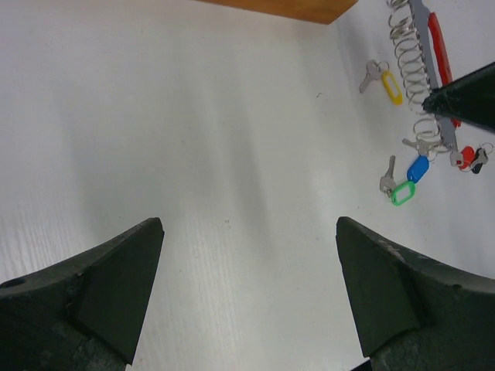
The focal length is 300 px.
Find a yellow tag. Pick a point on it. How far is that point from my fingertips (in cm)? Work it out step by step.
Where the fingertips would meet: pixel (247, 223), depth ≈ 14.9 cm
Yellow tag: pixel (396, 96), depth ≈ 39.6 cm
Forward = object depth − fingertip depth = 39.6 − 14.9 = 24.7 cm
Right of the fingertips ≈ 19.3 cm
Down from the fingertips ≈ -13.7 cm
Distance = √(forward² + right² + down²) = √(24.7² + 19.3² + (-13.7)²) = 34.2 cm
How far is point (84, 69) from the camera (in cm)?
23.3
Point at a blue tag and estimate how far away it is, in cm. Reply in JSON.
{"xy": [420, 166], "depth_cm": 40.1}
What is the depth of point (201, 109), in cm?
27.4
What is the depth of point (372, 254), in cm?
10.3
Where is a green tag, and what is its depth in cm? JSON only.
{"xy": [403, 193], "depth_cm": 38.3}
